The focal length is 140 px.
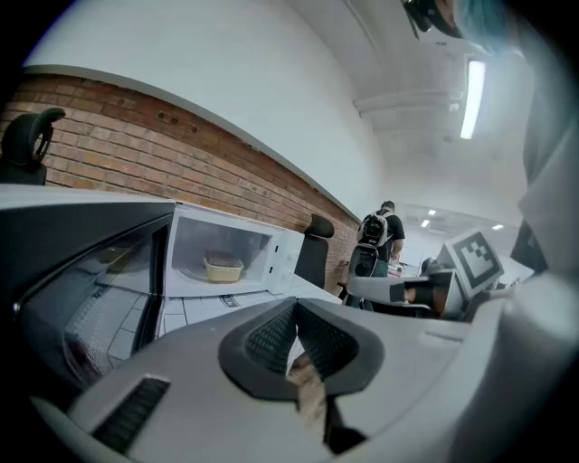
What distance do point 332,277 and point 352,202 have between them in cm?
112.8

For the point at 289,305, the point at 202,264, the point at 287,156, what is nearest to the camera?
the point at 289,305

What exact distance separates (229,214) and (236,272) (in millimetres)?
181

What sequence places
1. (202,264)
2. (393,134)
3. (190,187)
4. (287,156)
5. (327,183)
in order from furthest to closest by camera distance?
1. (393,134)
2. (327,183)
3. (287,156)
4. (190,187)
5. (202,264)

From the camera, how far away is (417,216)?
2.376 metres

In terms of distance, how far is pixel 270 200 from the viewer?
95.4 cm

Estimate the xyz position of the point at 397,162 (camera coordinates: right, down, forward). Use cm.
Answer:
(241.2, -156.0, 242.9)

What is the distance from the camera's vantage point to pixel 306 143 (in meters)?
0.888

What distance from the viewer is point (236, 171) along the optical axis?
74.0 cm

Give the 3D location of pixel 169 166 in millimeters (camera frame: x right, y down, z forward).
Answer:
(-587, -312, 496)

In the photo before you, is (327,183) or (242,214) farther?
(327,183)

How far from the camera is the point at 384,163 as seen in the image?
2.625 m

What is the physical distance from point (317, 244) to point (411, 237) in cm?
286.2

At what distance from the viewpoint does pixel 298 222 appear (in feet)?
3.916

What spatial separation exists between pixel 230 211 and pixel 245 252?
13.59 inches

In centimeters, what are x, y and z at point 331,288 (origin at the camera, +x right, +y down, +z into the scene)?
(64.4, 90.3, 202.2)

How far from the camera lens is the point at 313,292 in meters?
0.615

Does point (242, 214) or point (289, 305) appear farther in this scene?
point (242, 214)

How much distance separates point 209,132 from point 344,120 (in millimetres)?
1369

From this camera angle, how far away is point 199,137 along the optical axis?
0.551 meters

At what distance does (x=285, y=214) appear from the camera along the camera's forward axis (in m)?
1.073

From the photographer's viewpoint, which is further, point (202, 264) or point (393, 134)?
point (393, 134)

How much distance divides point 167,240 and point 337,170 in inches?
54.79
